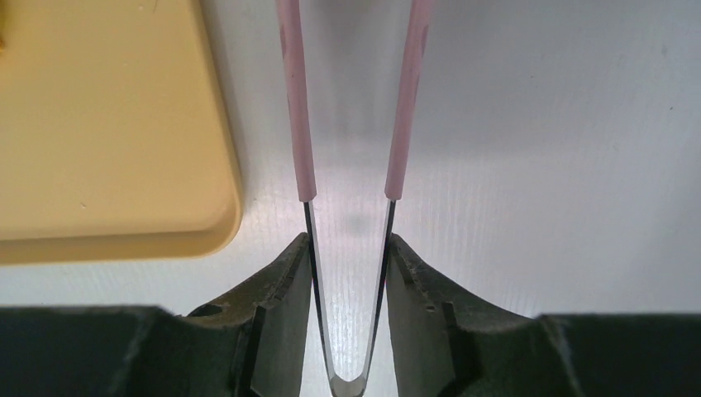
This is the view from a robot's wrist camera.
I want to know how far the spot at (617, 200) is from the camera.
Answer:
I'd say 177 mm.
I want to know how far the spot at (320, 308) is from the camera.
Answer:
It's 211 mm away.
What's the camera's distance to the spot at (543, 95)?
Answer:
Depth: 155 mm.
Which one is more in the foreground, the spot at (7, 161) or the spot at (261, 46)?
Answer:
The spot at (261, 46), by the look of it.
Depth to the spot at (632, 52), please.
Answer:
Close to 146 mm.
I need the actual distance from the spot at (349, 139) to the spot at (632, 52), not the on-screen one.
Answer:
The distance is about 124 mm.
